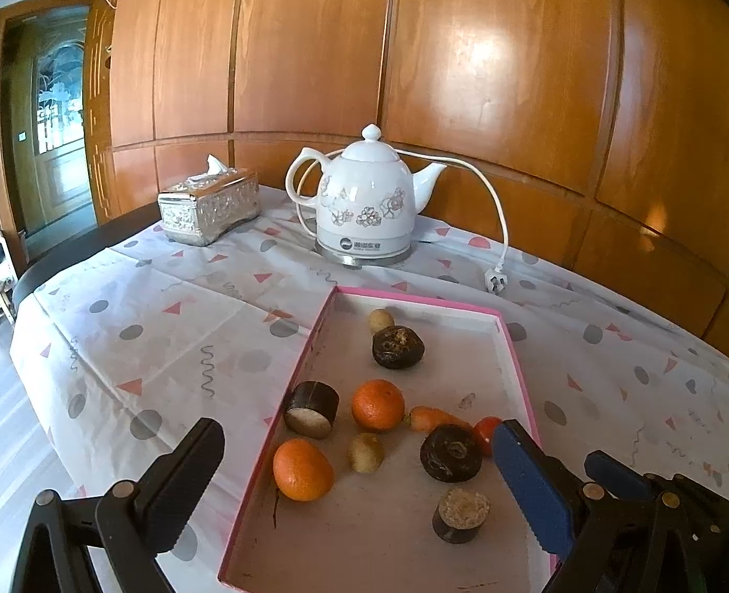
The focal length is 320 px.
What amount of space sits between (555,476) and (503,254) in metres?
0.40

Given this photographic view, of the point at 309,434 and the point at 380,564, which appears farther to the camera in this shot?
the point at 309,434

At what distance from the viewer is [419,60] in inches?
17.36

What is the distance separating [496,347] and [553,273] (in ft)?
0.86

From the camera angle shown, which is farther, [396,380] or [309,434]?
[396,380]

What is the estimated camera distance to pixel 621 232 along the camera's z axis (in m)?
0.42

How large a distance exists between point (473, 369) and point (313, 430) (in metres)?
0.17

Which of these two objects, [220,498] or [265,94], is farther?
[265,94]

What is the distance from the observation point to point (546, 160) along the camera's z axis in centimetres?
43.4

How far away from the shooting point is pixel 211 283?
39.8 centimetres

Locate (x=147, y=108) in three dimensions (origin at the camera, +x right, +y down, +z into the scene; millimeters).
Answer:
(-692, -632, 734)

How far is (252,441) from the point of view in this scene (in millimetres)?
211

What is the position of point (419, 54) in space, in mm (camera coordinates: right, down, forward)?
(95, -421, 435)

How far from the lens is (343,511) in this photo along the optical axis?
171 millimetres

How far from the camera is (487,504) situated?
156 millimetres

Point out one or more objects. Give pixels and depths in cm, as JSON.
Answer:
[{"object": "pink-rimmed shallow tray", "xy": [509, 359], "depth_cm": 27.9}, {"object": "silver tissue box", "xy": [208, 206], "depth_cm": 47.8}, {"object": "white electric kettle", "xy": [368, 206], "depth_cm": 41.8}, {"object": "small carrot", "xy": [431, 417], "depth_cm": 22.0}]

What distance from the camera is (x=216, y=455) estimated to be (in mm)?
88

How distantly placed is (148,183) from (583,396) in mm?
1261
